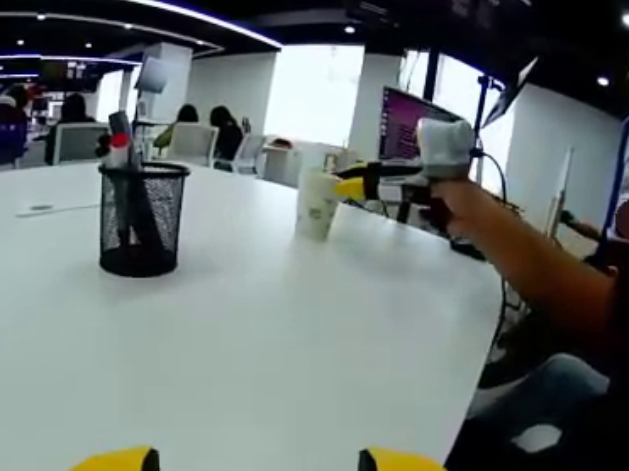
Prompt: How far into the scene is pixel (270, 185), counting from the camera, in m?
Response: 1.067 m

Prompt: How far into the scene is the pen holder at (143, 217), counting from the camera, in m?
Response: 0.292 m

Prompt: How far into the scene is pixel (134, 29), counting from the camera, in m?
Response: 4.859 m

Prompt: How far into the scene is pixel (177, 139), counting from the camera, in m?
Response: 3.132 m

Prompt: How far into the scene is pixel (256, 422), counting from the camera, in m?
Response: 0.170 m

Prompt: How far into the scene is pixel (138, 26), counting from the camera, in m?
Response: 4.537 m

